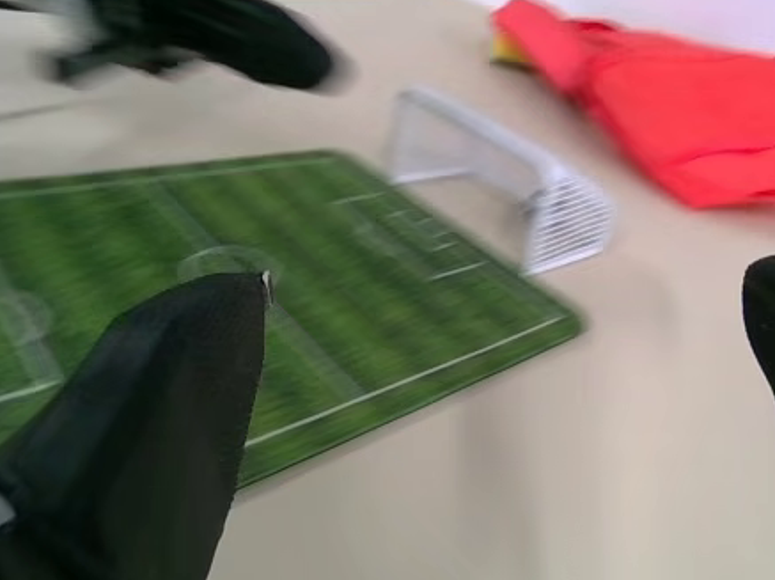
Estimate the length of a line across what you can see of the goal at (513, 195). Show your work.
Physical size ≈ 12.7 cm
Edge pixels: (396, 115), (597, 253)
Size in pixels = sqrt((597 - 396)^2 + (253 - 115)^2) = 244 px
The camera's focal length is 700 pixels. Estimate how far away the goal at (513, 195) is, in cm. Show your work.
Distance from the camera = focal length * physical size / size in pixels = 700 * 12.7 / 244 = 36.4 cm
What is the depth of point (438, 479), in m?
0.205
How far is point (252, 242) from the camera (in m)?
0.306
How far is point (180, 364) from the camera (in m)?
0.070
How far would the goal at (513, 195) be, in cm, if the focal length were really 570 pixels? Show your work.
Distance from the camera = focal length * physical size / size in pixels = 570 * 12.7 / 244 = 29.7 cm
